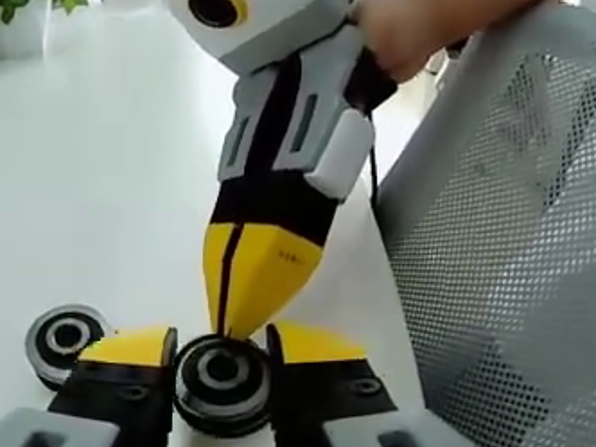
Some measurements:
Assess if the point at (26, 291) is at a larger distance from the camera than the wheel located at (221, 385). Yes
Determine the distance from the point at (203, 347) to the wheel located at (221, 385). Use a full sentence. The 3D distance between the point at (203, 347) and the wheel located at (221, 385) comes to 0.019 metres.
Is the distance from the camera to the point at (191, 250) smaller than the distance from the camera to the point at (200, 410)? No
Need to know if the point at (160, 61) is further from the camera than the point at (356, 43). Yes
whether the point at (203, 347) is farther from the viewer than the point at (449, 347) No
how far away is the point at (356, 43) from the point at (200, 410)
Use a full sentence. The 3D distance between the point at (200, 410) and the point at (356, 43) comes to 0.155 metres.
Estimate the true distance between the point at (449, 347) and the point at (26, 291). Use a full sentence. The 3D distance between the point at (449, 347) and the point at (26, 291) comes to 0.234 metres.
